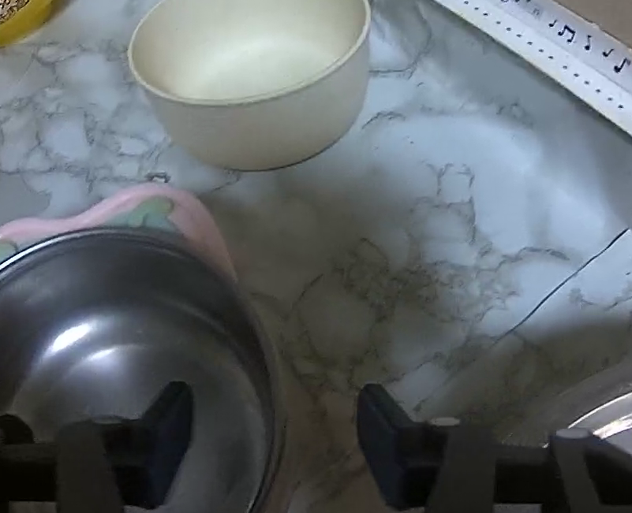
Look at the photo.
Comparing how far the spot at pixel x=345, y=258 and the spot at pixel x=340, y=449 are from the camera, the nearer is the spot at pixel x=340, y=449.
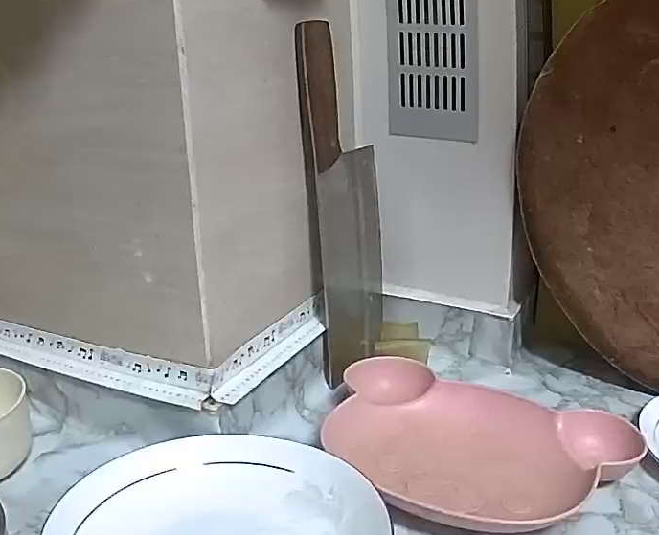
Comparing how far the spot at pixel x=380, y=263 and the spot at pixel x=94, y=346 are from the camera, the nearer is the spot at pixel x=94, y=346.
